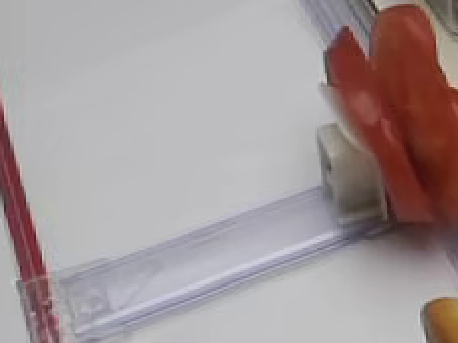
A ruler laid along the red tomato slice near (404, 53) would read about 0.073 m.
